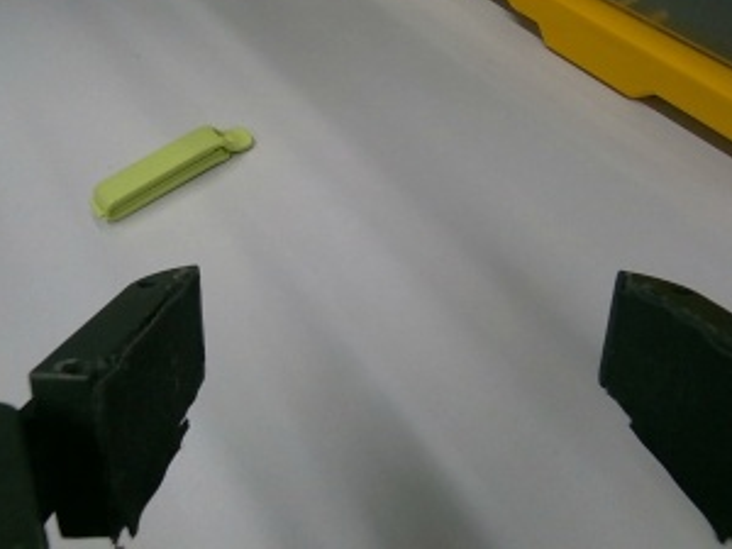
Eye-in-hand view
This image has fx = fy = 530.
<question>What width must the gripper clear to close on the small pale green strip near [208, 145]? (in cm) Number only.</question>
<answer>1.6</answer>
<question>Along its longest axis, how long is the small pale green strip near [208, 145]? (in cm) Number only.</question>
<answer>6.7</answer>
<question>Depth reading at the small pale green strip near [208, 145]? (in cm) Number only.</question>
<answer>20.9</answer>
